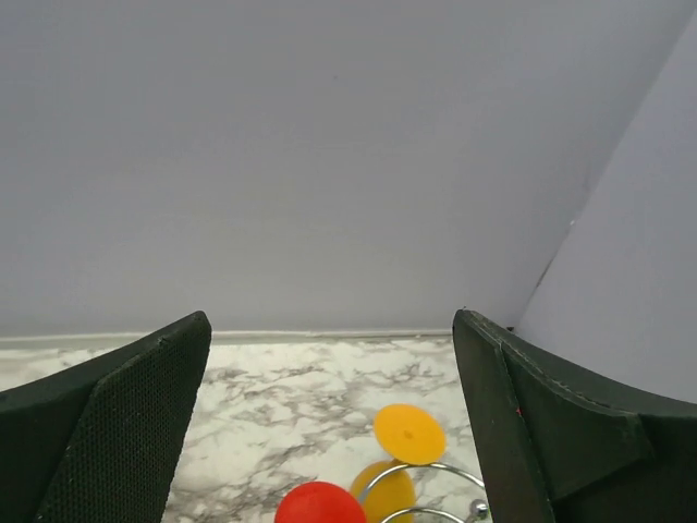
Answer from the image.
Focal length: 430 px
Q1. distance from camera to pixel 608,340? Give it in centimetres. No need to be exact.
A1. 88 centimetres

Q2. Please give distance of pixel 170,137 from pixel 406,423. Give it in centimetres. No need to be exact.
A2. 50 centimetres

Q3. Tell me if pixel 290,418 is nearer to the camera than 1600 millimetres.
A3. yes

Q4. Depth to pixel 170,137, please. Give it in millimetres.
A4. 607 millimetres

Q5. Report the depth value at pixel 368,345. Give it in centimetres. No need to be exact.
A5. 90 centimetres

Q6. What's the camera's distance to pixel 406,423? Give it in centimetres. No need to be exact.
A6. 44 centimetres

